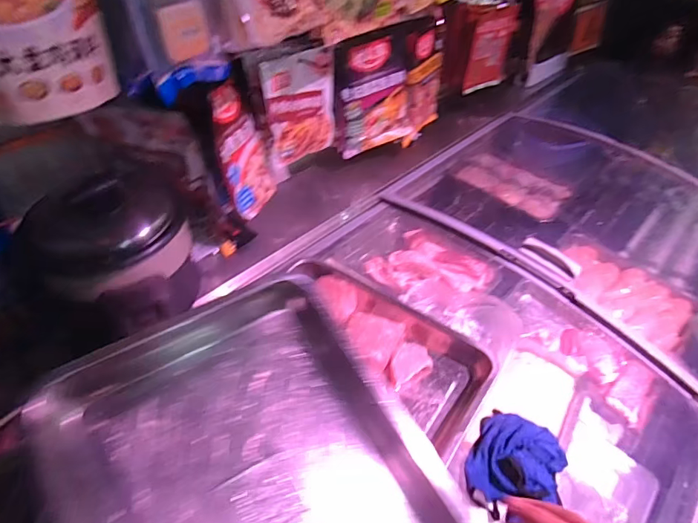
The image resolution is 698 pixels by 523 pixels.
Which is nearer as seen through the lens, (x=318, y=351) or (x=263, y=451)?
(x=263, y=451)

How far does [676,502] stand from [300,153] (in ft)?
2.973

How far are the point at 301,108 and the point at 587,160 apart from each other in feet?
3.963

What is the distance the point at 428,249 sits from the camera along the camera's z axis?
1.229 meters

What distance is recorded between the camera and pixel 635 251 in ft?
4.483

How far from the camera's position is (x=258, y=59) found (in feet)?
2.477

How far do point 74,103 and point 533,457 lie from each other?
0.709 meters

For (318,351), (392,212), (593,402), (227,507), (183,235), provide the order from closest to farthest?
(227,507)
(318,351)
(183,235)
(593,402)
(392,212)

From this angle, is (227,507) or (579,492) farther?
(579,492)

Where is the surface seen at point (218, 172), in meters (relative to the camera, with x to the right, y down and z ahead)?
(-0.211, -0.144, 0.716)

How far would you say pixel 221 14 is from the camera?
549 millimetres

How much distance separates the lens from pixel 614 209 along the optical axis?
146.8cm

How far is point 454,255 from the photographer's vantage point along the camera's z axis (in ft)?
3.908

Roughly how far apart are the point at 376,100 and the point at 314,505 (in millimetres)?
806

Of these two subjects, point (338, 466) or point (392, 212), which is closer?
point (338, 466)

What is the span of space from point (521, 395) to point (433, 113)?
724 millimetres

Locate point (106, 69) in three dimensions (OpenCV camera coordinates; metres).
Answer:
(-0.287, -0.227, 0.524)

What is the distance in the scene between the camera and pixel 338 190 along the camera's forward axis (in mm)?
1130

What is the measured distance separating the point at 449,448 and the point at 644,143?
1675 mm

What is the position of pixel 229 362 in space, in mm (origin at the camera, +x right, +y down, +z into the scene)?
(-125, 107, 465)

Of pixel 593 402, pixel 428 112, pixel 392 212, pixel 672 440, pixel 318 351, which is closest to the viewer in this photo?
pixel 318 351

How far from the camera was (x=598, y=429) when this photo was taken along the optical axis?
0.921 meters

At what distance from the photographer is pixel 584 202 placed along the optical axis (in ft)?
4.914
